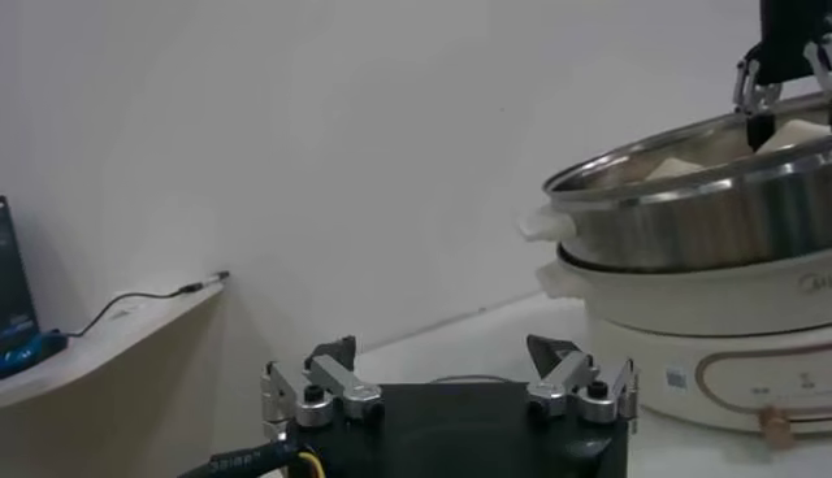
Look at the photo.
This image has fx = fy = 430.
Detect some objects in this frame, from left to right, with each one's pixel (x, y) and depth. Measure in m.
black monitor: [18, 324], 0.705 m
stainless steel steamer pot: [744, 207], 0.272 m
white electric cooker: [749, 348], 0.294 m

